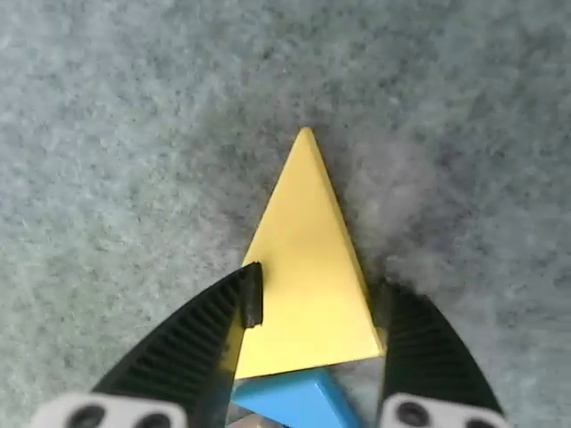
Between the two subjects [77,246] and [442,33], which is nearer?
[442,33]

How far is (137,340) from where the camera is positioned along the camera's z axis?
131mm

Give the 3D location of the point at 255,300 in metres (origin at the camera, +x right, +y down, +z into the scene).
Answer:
(-0.010, 0.023, 0.108)

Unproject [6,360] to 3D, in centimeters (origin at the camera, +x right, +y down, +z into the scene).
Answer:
(-10.5, 5.4, 14.7)

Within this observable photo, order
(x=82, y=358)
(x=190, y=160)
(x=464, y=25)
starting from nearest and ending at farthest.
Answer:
(x=464, y=25) < (x=190, y=160) < (x=82, y=358)

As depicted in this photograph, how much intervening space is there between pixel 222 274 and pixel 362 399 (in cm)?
5.7

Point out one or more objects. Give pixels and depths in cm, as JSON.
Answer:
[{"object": "yellow triangle", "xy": [308, 284], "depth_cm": 10.9}]

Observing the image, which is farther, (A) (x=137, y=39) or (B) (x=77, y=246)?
(B) (x=77, y=246)

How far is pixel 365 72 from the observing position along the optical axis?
0.093 metres

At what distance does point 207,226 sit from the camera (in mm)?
113

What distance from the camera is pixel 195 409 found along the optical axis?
7.6cm

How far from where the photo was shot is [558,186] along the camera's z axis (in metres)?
0.092

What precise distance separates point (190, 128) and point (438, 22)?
64 mm

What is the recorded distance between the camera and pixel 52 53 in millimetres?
108

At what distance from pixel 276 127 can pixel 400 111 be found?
0.030 meters

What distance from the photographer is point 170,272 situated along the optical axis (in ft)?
0.396

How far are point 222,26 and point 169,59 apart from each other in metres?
0.016

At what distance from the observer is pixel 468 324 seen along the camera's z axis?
0.107m
